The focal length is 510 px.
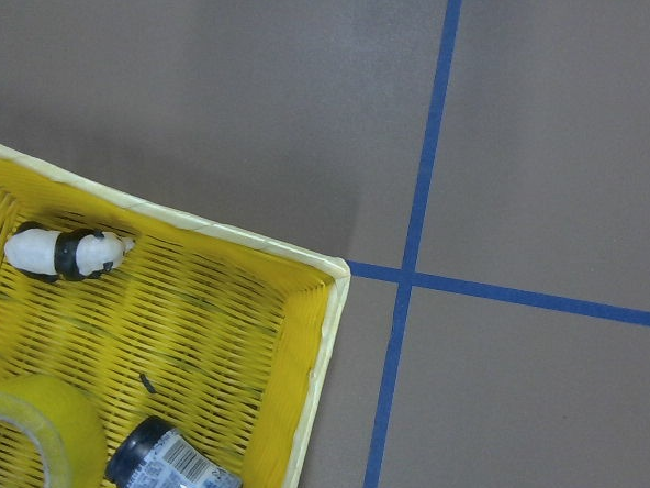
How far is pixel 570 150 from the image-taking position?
1.196 feet

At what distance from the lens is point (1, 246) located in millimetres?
372

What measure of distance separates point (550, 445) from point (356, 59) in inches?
12.18

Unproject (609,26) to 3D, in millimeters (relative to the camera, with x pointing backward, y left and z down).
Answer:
(-367, -207, -158)

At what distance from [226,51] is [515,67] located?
0.702 ft

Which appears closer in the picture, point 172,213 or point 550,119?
point 172,213

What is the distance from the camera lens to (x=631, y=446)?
0.352 metres

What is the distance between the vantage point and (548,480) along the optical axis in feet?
1.160

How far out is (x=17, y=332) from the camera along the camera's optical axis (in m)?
0.373

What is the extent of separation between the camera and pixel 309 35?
379 millimetres

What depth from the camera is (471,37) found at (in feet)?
1.220

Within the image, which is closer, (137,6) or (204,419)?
(204,419)

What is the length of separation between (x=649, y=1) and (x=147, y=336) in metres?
0.437

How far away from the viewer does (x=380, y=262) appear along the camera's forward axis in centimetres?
36.7

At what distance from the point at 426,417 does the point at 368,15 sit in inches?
11.64

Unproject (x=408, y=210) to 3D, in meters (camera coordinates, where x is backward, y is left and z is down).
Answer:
(-0.368, -0.061, -0.024)

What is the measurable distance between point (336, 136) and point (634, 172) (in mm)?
214

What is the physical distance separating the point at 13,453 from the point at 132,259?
0.555 feet

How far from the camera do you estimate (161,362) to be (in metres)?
0.364

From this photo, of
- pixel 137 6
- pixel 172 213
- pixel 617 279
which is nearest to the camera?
pixel 172 213

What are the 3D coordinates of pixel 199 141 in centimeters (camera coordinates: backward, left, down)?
(-37.9, 9.4, -7.7)

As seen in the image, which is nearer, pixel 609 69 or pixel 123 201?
pixel 123 201

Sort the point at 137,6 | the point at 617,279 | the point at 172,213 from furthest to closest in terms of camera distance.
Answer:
the point at 137,6, the point at 617,279, the point at 172,213
